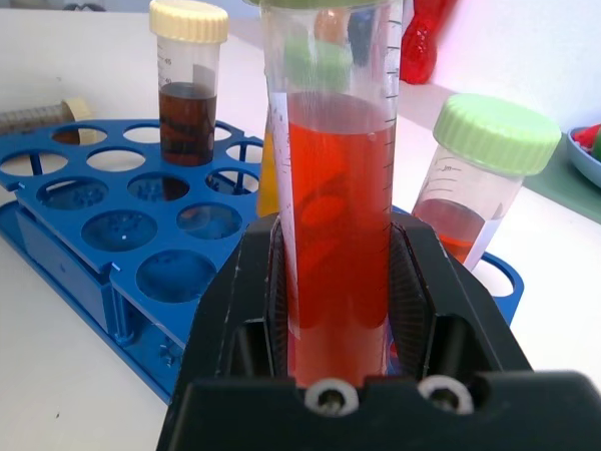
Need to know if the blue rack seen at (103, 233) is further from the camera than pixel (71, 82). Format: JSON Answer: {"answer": false}
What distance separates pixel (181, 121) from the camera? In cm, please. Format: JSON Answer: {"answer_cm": 19.1}
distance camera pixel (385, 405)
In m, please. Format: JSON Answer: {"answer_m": 0.056}
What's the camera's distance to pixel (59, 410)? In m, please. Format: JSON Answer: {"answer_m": 0.147}
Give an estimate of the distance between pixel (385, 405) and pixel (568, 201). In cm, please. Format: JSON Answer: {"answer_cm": 38.7}
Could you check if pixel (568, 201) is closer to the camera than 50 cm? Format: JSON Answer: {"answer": true}
